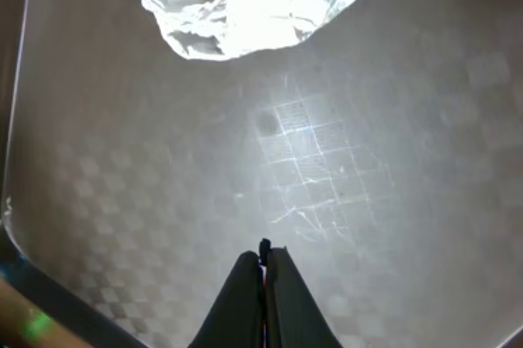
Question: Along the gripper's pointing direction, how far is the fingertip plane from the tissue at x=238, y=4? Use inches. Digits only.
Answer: 2.1

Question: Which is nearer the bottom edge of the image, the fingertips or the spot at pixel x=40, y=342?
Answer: The spot at pixel x=40, y=342

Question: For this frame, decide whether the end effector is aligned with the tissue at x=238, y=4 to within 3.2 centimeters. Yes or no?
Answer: No

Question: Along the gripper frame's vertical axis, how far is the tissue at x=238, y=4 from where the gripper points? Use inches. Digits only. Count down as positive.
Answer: -1.9

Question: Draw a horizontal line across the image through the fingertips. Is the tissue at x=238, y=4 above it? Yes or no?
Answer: Yes

